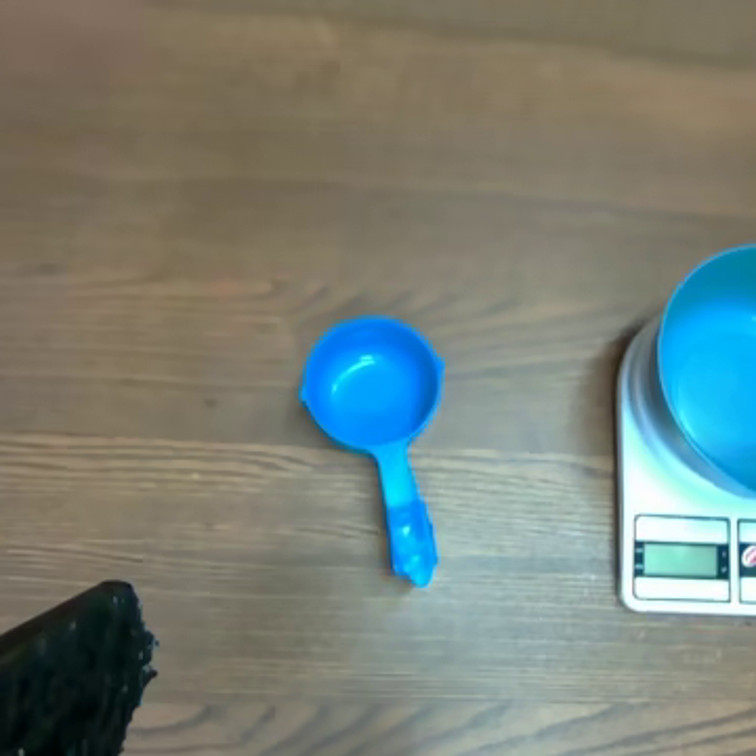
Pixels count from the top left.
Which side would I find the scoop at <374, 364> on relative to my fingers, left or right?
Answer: Left.
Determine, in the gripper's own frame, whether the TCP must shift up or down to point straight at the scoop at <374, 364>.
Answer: Down.
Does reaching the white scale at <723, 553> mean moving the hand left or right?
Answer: Right.
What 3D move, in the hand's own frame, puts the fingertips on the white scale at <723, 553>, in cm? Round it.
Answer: 16 cm to the right, then 24 cm down, then 29 cm forward.
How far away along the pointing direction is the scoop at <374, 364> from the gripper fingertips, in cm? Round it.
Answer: 37 cm.
